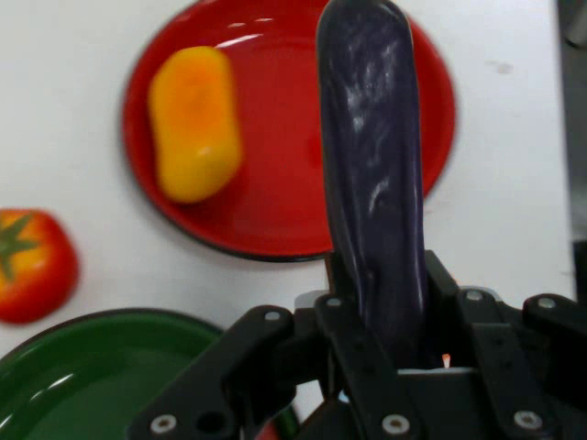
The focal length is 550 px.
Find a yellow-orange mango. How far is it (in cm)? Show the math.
Position in the image: (193, 124)
Opposite edges: (151, 129), (239, 119)
Size in pixels = √((239 - 151)² + (129 - 119)²) = 89 px
True size ≈ 6.3 cm
Depth = focal length · true size / size in pixels = 550 · 6.3 / 89 = 38.9 cm
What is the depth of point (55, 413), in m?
0.34
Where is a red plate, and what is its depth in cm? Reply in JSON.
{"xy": [276, 215], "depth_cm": 40.4}
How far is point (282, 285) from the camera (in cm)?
38.8
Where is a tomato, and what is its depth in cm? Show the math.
Position in the image: (31, 266)
Opposite edges: (39, 210), (39, 319)
Size in pixels = 319 - 210 = 109 px
True size ≈ 6.9 cm
Depth = focal length · true size / size in pixels = 550 · 6.9 / 109 = 34.8 cm
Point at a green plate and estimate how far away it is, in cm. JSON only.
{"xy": [64, 377], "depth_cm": 34.8}
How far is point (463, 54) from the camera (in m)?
0.46
